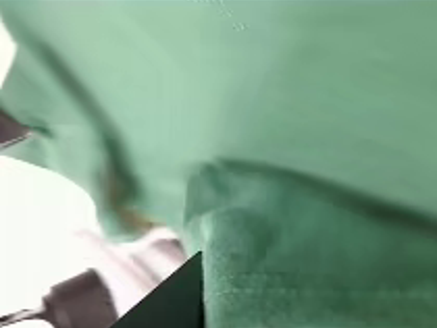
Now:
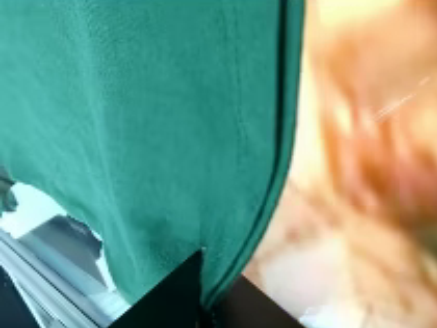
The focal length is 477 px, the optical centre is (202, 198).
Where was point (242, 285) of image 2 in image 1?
on the gripper
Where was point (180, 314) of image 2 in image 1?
on the gripper
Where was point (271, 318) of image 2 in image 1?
on the gripper
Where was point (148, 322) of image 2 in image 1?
on the gripper
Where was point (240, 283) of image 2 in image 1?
on the gripper
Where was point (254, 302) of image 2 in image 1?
on the gripper
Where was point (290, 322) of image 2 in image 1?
on the gripper
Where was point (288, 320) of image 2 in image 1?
on the gripper
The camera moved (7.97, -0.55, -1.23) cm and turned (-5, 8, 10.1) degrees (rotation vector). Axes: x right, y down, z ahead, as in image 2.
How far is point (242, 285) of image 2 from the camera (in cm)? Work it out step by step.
Same point in image 1: it moves with the camera, so can't triangulate
Depth by eye: about 13.3 cm
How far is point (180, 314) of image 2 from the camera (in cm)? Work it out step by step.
Same point in image 1: it moves with the camera, so can't triangulate
Depth by eye: about 11.4 cm
